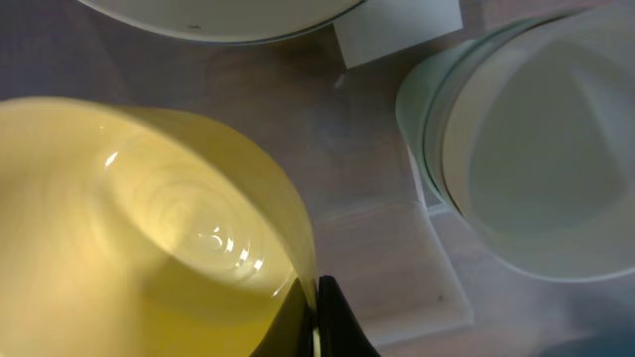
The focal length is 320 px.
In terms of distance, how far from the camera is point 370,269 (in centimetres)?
25.7

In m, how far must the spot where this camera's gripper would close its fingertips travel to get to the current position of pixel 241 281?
0.06

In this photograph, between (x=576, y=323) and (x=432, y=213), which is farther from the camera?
(x=576, y=323)

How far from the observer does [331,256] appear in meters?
0.25

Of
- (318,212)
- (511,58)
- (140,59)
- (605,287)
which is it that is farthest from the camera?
(605,287)

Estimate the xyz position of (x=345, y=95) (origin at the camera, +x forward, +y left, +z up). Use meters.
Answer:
(0.207, -0.017, 0.054)

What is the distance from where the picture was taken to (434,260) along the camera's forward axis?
0.836 feet

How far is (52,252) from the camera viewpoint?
12.7 cm

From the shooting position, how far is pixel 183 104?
20.8cm

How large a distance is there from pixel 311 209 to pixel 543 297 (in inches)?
8.44

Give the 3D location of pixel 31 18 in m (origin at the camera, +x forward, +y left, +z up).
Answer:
(0.189, 0.170, 0.095)

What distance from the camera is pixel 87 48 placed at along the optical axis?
0.20 metres

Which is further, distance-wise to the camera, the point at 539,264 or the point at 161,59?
the point at 161,59

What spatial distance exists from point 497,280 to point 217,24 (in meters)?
0.27

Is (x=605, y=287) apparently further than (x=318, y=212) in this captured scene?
Yes

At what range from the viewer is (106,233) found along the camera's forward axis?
137mm

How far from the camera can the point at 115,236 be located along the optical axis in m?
0.14

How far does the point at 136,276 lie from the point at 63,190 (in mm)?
46

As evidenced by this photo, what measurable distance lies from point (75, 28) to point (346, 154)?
0.18m

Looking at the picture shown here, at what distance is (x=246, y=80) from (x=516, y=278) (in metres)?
0.26

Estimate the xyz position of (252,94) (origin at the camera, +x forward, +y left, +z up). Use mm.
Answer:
(207, 42, 54)

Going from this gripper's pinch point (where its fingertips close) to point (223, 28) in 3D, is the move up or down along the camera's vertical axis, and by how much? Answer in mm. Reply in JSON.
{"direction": "up", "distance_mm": 95}

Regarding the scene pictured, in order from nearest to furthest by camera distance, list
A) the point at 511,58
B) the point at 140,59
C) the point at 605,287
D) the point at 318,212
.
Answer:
1. the point at 511,58
2. the point at 140,59
3. the point at 318,212
4. the point at 605,287

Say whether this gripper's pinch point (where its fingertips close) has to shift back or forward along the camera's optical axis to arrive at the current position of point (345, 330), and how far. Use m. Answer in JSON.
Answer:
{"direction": "back", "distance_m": 0.033}

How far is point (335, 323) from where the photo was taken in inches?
2.56

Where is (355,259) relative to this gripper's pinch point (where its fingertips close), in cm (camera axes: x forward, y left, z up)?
(15.8, -3.0, -2.9)

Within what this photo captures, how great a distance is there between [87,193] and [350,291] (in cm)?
20.0
